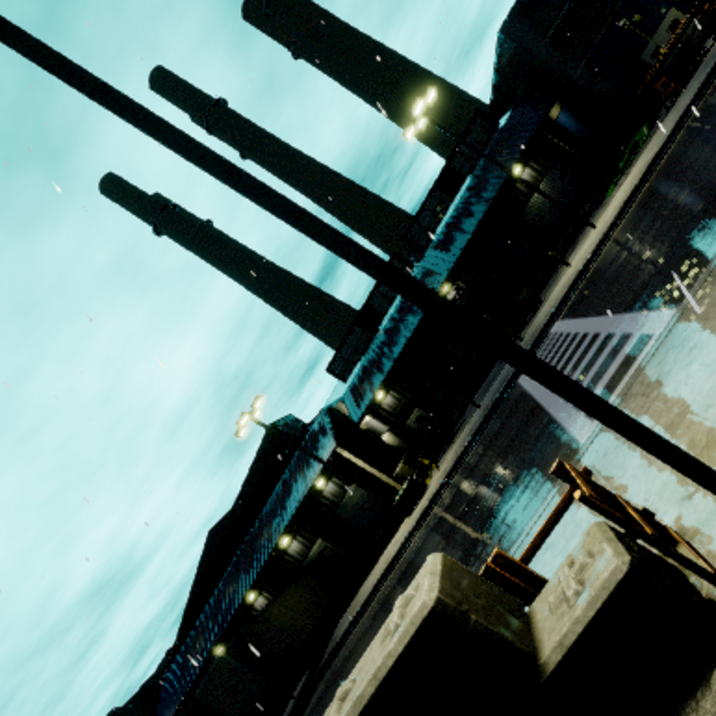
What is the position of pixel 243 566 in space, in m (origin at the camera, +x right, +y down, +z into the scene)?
(-7.37, 13.85, 38.44)

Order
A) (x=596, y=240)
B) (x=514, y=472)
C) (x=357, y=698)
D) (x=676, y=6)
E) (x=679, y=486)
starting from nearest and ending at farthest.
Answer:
(x=357, y=698) < (x=679, y=486) < (x=514, y=472) < (x=596, y=240) < (x=676, y=6)

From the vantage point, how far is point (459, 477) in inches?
905

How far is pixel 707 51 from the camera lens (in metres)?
28.3

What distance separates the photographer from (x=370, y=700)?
13.8 ft

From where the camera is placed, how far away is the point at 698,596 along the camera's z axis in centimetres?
393

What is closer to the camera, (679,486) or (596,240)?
(679,486)

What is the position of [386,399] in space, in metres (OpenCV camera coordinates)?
(2.35, 3.42, 45.35)

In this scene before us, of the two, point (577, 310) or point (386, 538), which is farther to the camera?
point (386, 538)

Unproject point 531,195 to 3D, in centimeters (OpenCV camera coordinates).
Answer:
(1245, -1119, 4281)

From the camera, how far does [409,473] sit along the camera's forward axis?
111ft

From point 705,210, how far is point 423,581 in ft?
36.6

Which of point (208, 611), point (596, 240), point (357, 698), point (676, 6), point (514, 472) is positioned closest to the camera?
point (357, 698)

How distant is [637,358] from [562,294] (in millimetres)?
14903

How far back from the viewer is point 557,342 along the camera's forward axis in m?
20.1

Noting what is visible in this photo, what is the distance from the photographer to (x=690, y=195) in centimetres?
1421

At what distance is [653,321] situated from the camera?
1070 centimetres

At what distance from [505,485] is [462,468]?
952 centimetres

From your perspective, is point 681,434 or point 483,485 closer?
point 681,434

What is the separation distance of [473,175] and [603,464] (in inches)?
1519

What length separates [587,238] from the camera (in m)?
30.5

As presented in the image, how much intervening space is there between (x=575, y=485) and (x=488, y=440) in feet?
55.2

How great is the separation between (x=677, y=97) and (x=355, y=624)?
2860cm
